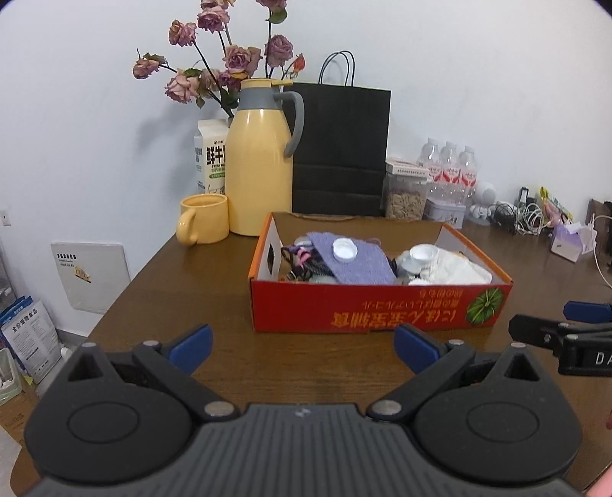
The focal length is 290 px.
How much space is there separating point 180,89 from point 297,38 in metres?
0.36

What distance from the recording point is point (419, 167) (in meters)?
0.63

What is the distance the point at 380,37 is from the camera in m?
0.59

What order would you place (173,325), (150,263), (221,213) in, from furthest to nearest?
(221,213) → (150,263) → (173,325)

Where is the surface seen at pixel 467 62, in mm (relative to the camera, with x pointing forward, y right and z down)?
(605, 488, -578)

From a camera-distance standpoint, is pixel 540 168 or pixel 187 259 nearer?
pixel 187 259

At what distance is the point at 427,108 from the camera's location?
68.3cm

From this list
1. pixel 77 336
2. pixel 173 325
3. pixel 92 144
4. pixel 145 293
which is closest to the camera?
pixel 173 325

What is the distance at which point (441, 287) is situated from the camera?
28.9cm

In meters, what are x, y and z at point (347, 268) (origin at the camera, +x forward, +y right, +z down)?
(0.338, 0.051, 0.015)

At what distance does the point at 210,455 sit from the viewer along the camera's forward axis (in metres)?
0.04

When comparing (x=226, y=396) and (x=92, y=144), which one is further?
(x=92, y=144)

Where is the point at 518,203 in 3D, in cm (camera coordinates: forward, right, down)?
(76.9, 73.4, -17.7)

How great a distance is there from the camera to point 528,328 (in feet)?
0.46

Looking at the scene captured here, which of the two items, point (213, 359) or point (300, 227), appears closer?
point (213, 359)

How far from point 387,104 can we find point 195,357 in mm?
656

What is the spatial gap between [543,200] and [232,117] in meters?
1.04

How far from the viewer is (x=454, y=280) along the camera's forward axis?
0.33 meters

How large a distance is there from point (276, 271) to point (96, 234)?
2.749 feet

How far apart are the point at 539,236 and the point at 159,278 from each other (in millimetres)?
1061

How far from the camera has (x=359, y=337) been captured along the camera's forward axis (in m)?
0.32

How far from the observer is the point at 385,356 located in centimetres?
28.9

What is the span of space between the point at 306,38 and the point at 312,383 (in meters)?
0.78
